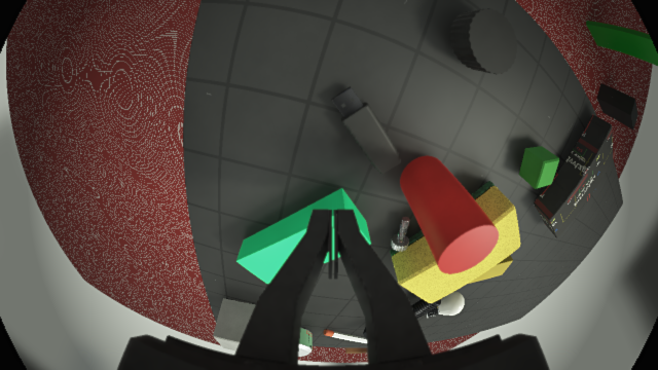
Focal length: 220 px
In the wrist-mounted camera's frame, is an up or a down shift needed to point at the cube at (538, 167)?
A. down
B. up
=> B
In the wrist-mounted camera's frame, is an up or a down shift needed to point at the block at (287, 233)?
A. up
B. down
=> B
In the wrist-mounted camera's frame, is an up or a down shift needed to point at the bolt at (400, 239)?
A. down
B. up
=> A
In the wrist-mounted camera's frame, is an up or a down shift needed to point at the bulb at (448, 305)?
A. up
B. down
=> B
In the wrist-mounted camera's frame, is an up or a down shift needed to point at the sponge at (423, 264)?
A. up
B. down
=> B
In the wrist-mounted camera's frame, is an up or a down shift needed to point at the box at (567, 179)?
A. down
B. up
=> B
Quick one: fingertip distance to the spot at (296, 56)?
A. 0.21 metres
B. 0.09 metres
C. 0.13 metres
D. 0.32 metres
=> B
